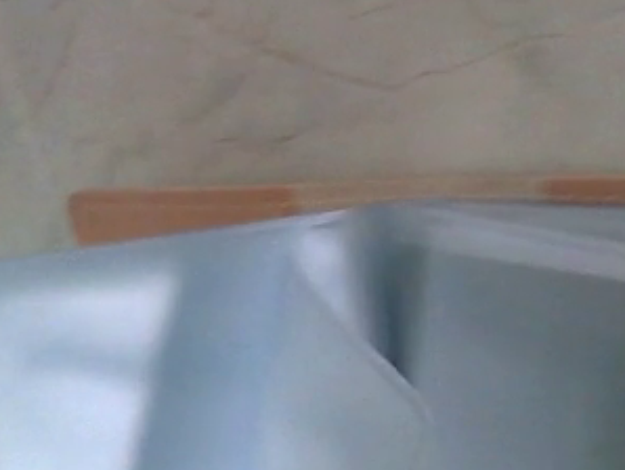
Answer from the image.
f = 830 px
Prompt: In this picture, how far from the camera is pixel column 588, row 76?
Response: 0.110 metres

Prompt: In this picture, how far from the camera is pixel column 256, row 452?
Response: 0.137 metres

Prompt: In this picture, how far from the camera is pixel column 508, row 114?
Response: 0.118 metres

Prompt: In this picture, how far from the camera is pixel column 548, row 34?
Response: 0.113 metres

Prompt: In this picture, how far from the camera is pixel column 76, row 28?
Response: 0.186 metres

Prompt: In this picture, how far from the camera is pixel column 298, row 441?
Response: 0.135 metres

